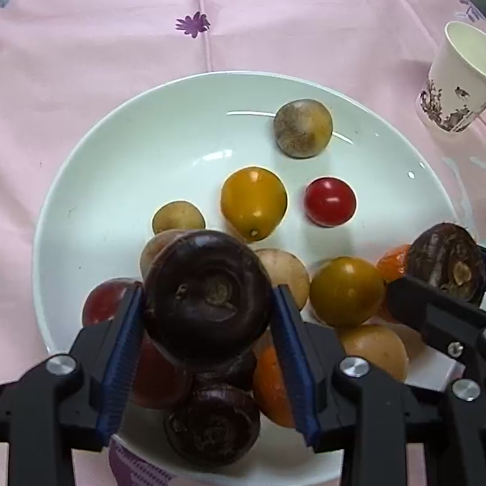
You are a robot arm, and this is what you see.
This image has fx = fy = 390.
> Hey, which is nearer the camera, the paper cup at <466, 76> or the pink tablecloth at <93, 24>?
the paper cup
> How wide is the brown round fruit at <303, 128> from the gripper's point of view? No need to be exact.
about 4 centimetres
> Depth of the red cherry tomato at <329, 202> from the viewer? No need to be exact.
about 22 centimetres
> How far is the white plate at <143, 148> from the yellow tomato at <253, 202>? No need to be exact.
about 8 centimetres
